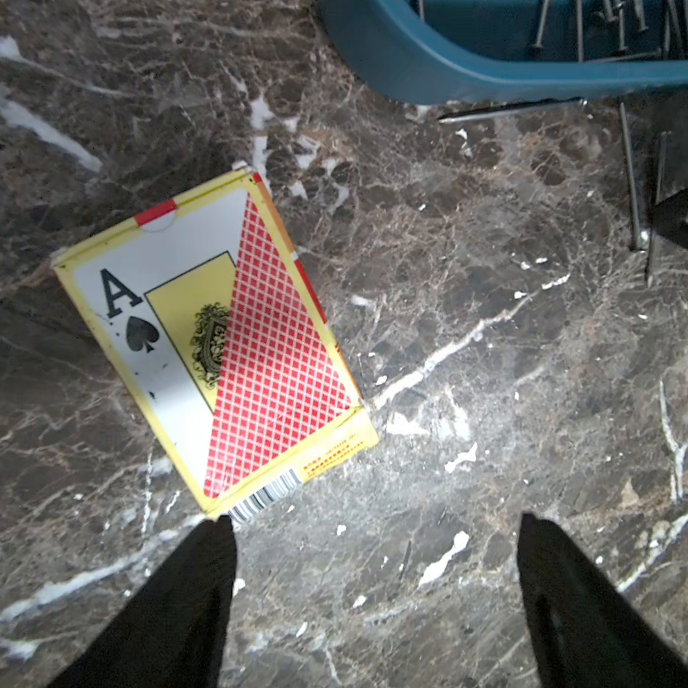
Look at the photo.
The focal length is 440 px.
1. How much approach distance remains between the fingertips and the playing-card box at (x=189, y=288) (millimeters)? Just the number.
65
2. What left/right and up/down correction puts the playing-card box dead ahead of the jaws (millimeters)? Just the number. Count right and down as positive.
[-62, -25]
